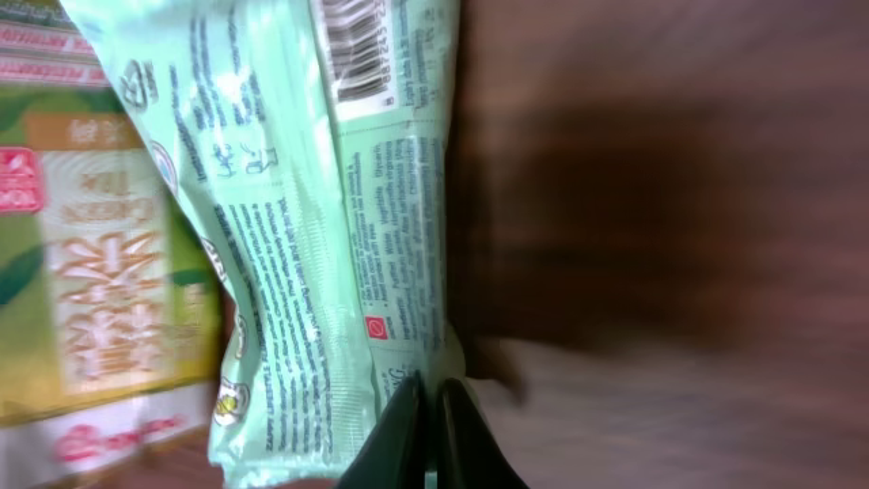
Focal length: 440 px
Question: If I add a logo on one half, which half makes it overlap the green packet @ (285, 94), right or left?
Answer: left

Question: For a narrow frame that holds only half the photo, left or right, which half should go in so the green packet @ (285, 94) is excluded?
Answer: right

